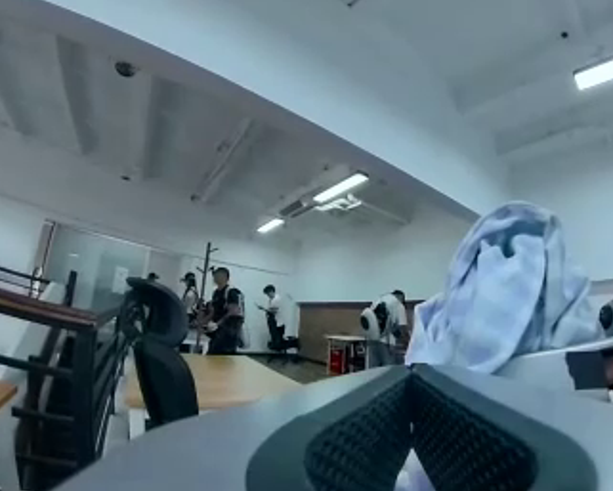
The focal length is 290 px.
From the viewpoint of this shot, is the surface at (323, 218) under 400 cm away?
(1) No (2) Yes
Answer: (1)
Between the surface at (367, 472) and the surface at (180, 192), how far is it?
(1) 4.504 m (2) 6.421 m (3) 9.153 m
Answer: (2)
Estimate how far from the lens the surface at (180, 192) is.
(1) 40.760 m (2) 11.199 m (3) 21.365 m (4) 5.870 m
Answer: (4)
